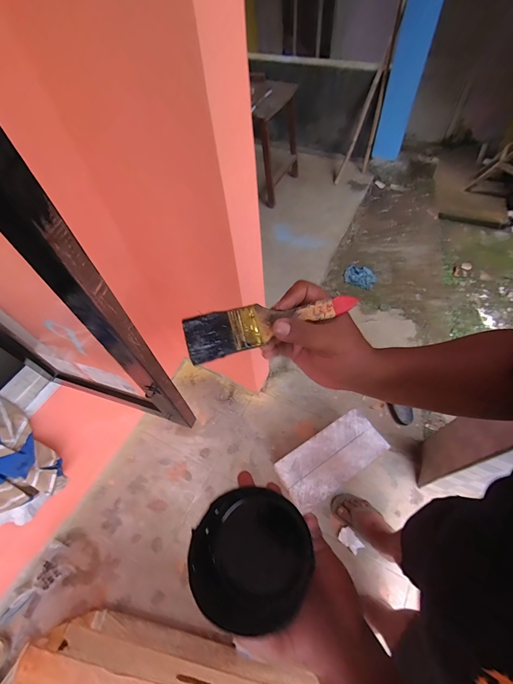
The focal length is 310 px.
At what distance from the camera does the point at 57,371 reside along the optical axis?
78.8 centimetres

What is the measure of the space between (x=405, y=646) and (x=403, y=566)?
0.504 feet

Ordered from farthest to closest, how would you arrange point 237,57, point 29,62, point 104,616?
point 104,616
point 29,62
point 237,57

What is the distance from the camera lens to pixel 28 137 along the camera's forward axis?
27.70 inches

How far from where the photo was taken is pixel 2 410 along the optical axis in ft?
2.734

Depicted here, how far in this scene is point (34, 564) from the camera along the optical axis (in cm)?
110.2

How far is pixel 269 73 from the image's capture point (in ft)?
6.954

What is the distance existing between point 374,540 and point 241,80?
1.282m

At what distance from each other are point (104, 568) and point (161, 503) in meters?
0.268

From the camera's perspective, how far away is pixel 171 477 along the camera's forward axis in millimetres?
1277

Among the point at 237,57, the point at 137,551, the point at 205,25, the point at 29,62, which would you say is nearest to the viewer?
the point at 205,25

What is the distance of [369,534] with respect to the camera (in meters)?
1.049

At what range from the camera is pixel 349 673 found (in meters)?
0.254

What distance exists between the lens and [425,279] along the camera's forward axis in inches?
70.30

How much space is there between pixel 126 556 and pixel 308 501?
0.700 m

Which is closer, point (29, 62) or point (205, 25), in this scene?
point (205, 25)

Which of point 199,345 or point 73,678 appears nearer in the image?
point 199,345

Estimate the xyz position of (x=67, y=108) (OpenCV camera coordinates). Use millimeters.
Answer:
(-390, -483, 645)

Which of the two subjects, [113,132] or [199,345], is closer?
[199,345]

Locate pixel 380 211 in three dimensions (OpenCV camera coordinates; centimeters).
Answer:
(86.1, -90.1, 216.1)

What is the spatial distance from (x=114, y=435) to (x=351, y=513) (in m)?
0.988

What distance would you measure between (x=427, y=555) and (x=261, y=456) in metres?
0.653

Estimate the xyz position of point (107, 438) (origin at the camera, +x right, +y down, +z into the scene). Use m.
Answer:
(-0.625, 0.405, 1.307)
